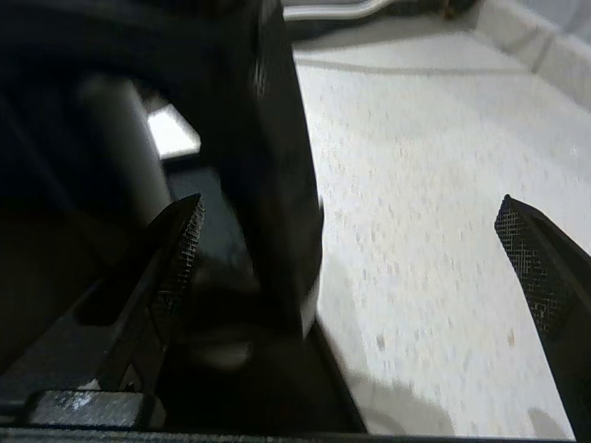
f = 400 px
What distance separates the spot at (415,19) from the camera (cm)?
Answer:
51.0 centimeters, roughly.
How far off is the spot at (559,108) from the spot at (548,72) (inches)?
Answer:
2.3 inches or so.
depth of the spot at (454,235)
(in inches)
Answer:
10.7 inches, roughly.
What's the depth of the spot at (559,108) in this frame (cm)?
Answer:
38.1 centimeters or so.
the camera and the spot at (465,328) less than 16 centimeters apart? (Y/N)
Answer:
N
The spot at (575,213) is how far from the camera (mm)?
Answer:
About 287 millimeters.
